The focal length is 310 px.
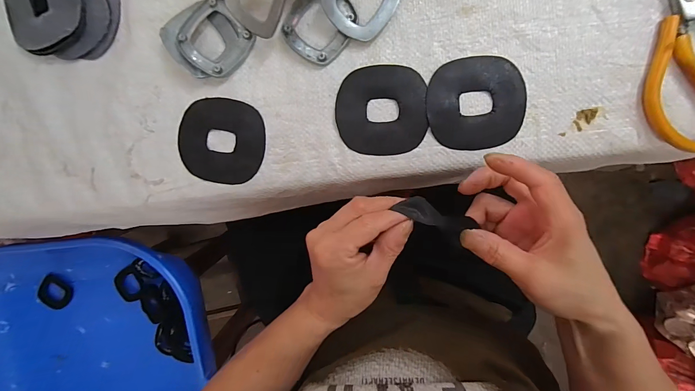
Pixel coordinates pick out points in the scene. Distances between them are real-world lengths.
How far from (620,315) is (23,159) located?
541 mm

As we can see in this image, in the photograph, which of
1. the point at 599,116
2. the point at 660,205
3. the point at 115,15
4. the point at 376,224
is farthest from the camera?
the point at 660,205

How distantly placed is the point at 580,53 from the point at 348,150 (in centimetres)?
20.8

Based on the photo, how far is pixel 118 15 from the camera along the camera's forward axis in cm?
29.2

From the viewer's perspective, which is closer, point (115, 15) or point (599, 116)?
point (599, 116)

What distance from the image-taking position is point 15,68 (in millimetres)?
310

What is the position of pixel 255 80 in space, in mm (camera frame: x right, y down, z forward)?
(-85, -106, 288)

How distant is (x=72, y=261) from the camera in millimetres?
600

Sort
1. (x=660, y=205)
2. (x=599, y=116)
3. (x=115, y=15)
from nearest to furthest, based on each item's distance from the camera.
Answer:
1. (x=599, y=116)
2. (x=115, y=15)
3. (x=660, y=205)

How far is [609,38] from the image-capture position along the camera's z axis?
25.5cm

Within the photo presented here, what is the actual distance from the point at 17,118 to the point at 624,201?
133.4 cm

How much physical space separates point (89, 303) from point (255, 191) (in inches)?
22.54

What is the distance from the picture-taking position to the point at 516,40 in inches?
10.32

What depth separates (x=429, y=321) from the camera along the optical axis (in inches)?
12.13

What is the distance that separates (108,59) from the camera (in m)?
0.298

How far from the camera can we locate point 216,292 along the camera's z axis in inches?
39.43

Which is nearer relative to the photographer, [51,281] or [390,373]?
[390,373]

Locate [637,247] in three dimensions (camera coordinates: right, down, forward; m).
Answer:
(0.883, 0.160, 0.951)

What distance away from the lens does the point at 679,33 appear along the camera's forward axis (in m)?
0.243

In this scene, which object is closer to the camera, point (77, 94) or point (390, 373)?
point (390, 373)

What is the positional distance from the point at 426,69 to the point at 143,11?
264 millimetres

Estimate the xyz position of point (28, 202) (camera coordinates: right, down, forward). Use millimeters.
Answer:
(-330, 7, 324)

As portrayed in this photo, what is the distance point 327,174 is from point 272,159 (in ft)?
0.175
